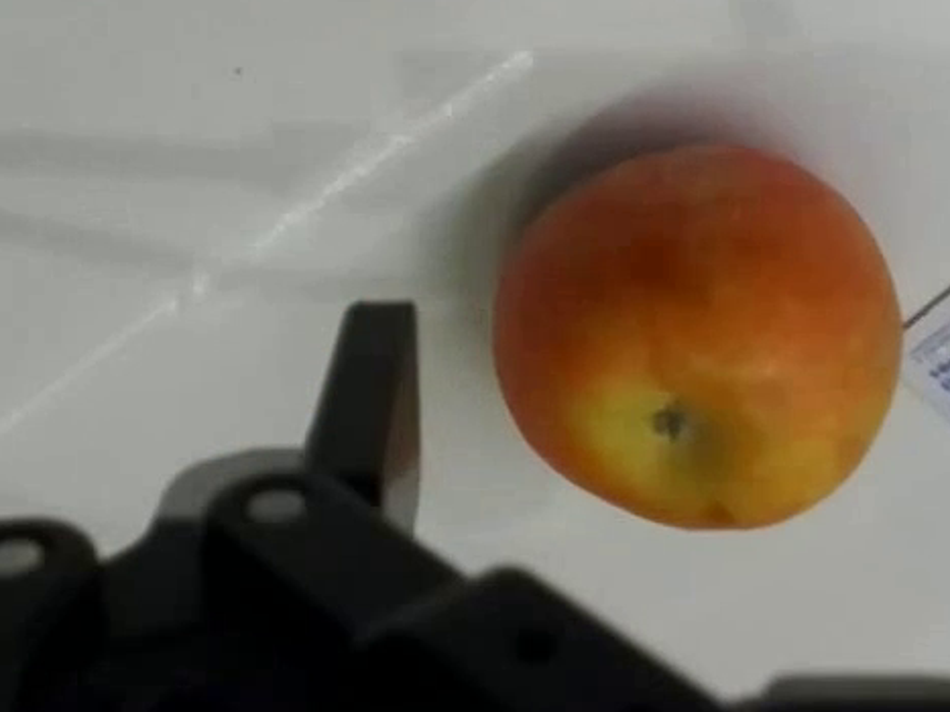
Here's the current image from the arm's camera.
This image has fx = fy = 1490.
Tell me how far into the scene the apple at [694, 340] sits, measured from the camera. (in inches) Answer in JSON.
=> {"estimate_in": 10.2}
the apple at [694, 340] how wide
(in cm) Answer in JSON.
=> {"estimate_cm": 7.5}
